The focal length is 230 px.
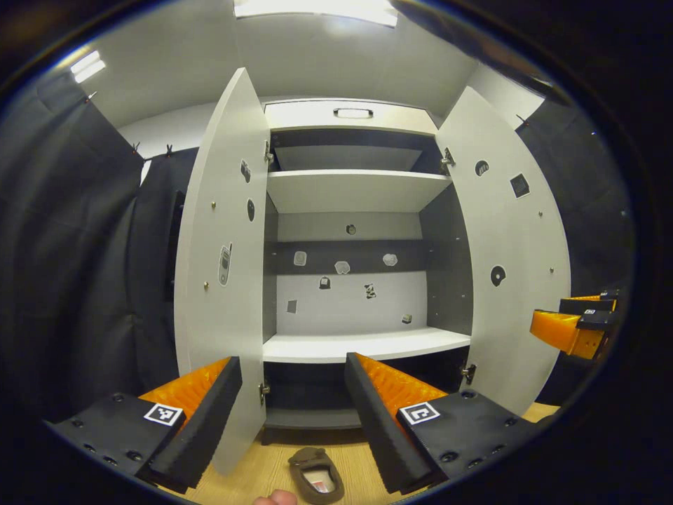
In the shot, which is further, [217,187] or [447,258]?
[447,258]

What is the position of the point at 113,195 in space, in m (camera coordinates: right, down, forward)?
(-0.993, -0.319, 0.612)

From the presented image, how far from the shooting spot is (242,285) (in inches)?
13.03

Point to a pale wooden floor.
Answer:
(259, 477)

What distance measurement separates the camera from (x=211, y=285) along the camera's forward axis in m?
0.222

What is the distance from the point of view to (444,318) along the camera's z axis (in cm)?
66.6

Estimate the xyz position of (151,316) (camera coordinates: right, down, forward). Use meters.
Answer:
(-0.876, 0.360, 0.768)

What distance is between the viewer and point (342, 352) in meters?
0.514

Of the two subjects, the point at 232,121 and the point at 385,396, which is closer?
the point at 385,396

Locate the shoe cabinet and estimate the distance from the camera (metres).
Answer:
[353,193], 0.680 metres

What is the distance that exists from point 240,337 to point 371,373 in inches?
10.23

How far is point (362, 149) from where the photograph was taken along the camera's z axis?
2.314 feet

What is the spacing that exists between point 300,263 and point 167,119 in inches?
103.26

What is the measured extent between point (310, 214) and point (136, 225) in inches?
34.77

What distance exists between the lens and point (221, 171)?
0.808 ft

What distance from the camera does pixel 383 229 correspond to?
0.828m

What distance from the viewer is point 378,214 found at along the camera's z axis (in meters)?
0.835

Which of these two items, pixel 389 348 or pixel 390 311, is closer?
pixel 389 348

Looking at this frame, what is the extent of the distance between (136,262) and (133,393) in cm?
75.9
